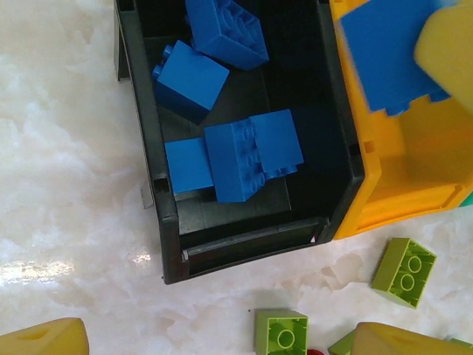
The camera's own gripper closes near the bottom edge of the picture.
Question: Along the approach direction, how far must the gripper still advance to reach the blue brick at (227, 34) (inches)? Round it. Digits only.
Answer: 7

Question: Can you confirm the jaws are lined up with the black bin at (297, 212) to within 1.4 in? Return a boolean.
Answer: False

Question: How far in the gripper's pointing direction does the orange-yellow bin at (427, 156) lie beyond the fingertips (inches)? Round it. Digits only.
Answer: 8

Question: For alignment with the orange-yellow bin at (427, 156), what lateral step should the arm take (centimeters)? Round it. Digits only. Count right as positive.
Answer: 17

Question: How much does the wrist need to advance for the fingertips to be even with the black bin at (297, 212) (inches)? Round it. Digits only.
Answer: 6

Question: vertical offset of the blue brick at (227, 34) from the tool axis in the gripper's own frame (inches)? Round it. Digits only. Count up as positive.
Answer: 3

